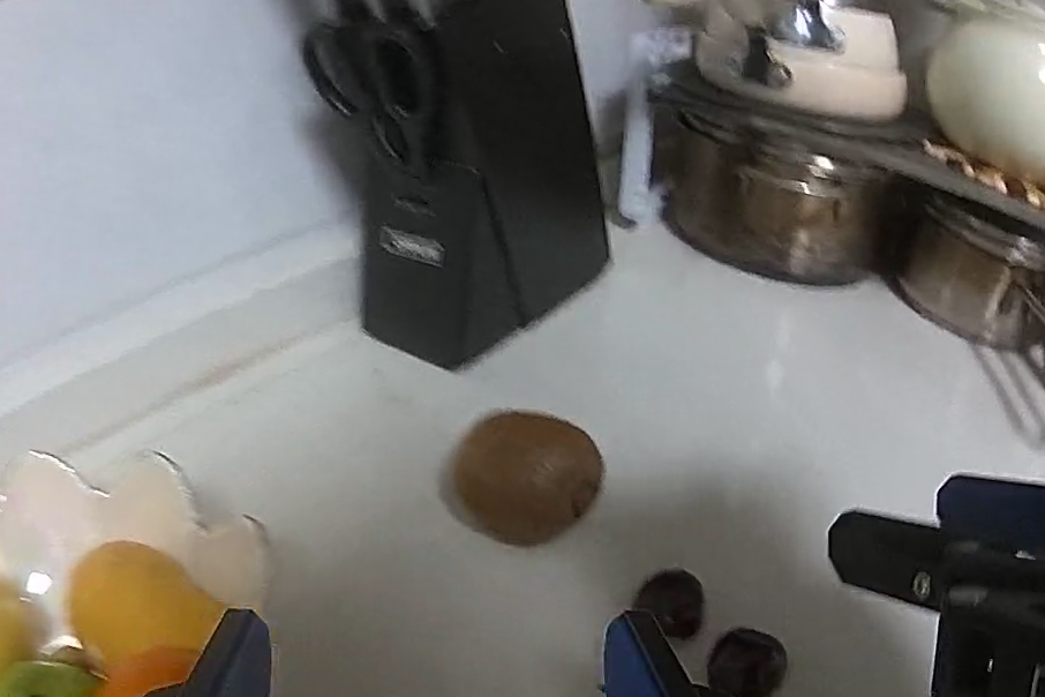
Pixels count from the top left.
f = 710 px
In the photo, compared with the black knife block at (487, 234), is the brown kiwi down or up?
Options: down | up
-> down
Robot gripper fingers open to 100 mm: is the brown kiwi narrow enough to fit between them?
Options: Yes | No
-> Yes
